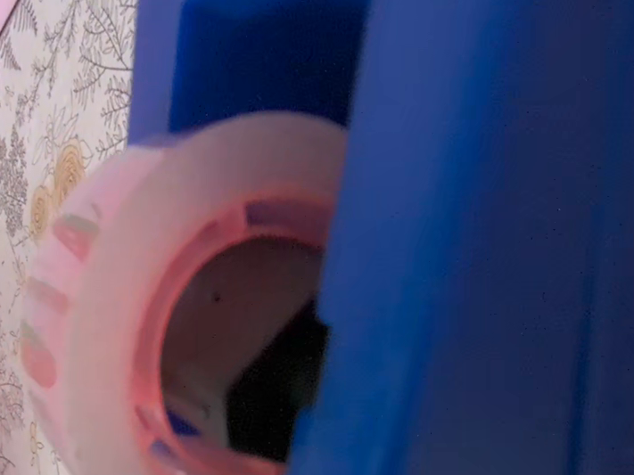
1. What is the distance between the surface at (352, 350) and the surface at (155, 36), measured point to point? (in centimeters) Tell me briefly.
Roughly 4.9 cm in a straight line.
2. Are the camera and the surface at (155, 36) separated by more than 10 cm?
no
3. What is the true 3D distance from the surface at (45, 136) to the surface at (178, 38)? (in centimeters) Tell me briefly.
Around 24.9 cm.
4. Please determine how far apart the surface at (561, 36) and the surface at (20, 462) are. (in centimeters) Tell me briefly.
Looks like 34.8 cm.
